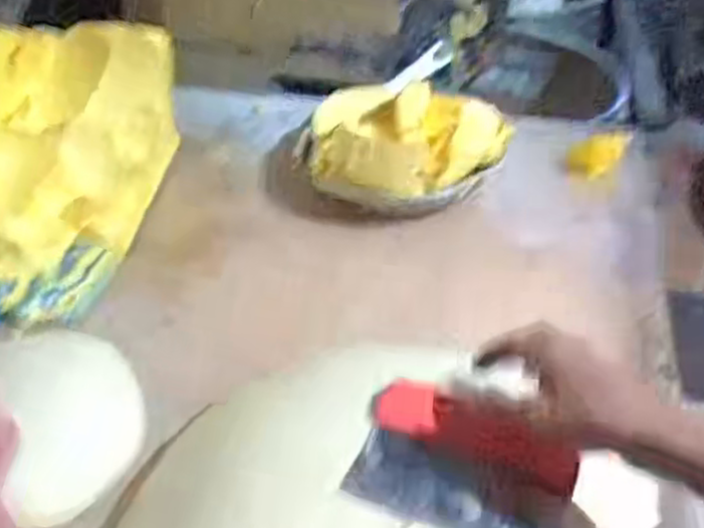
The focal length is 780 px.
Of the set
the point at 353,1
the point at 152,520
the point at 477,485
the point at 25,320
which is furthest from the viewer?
the point at 353,1

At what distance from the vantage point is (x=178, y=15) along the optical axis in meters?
1.299

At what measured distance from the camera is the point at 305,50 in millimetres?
1261

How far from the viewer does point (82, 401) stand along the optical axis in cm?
63.7

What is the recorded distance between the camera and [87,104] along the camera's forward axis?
0.887 meters

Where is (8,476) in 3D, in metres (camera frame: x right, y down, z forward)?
(-0.257, 0.158, 0.583)

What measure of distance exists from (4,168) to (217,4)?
1.766 feet

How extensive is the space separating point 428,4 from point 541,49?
1.326ft

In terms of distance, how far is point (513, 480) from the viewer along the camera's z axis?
52.5 centimetres

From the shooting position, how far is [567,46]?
1536 mm

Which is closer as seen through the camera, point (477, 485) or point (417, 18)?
point (477, 485)

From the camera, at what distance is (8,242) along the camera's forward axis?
0.833m

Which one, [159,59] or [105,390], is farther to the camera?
[159,59]

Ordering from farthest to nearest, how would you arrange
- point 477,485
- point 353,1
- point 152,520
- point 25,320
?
point 353,1 → point 25,320 → point 152,520 → point 477,485

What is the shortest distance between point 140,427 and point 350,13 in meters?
0.789

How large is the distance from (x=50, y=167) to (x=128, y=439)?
38.1 cm

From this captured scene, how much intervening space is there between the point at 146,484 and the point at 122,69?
1.668 feet

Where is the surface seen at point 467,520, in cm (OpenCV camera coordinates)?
(7.1, 15.9, 50.5)

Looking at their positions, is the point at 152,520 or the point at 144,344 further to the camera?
the point at 144,344

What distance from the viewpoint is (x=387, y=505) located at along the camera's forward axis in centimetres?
50.8

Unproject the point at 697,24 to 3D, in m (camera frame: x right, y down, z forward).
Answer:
(0.930, -0.650, 2.103)

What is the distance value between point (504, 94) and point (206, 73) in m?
0.607

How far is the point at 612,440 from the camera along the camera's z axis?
0.457m
